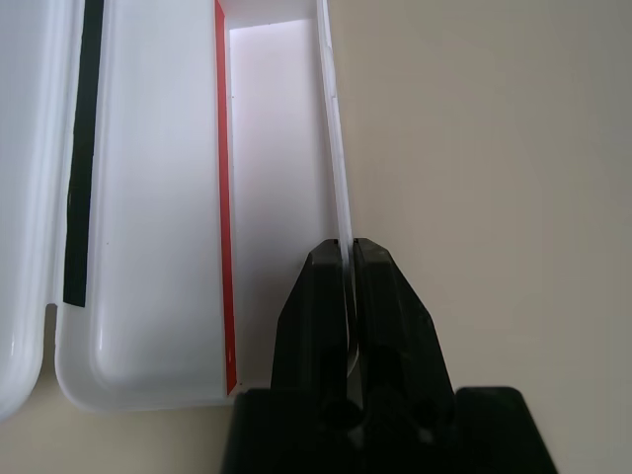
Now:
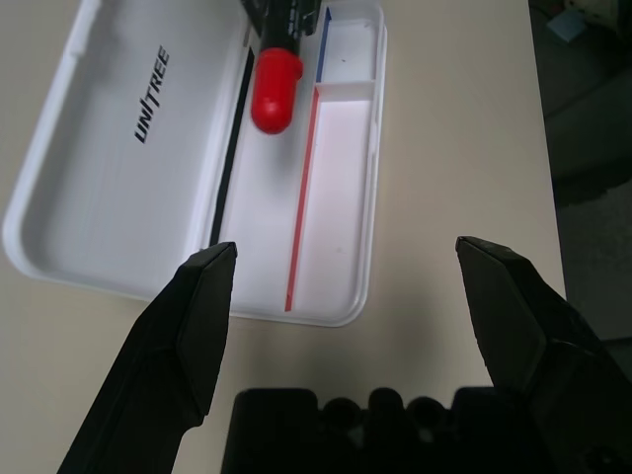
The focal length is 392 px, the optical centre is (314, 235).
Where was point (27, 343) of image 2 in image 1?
out of view
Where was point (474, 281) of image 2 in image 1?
on the gripper
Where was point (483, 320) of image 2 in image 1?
on the gripper
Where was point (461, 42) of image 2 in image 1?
out of view
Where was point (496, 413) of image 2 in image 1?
on the gripper
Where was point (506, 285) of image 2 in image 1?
on the gripper
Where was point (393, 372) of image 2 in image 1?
out of view
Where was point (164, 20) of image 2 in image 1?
out of view
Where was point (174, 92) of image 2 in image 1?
out of view
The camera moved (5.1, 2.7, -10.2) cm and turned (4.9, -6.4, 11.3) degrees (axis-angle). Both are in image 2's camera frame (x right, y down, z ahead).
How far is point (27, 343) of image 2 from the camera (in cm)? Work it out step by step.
Match in image 1: out of view, so can't triangulate
Depth: about 22.4 cm
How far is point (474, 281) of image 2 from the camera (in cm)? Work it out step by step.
Match in image 1: it moves with the camera, so can't triangulate
Depth: about 10.9 cm
